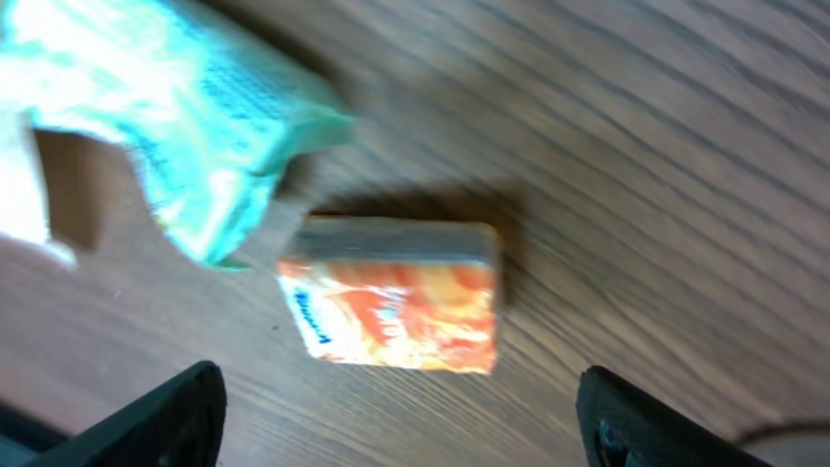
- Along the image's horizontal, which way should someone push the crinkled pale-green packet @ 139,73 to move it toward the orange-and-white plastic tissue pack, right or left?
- Right
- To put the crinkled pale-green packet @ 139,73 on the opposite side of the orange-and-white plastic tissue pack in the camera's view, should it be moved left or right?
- Right
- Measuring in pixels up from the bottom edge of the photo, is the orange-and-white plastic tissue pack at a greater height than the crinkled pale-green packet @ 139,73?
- No
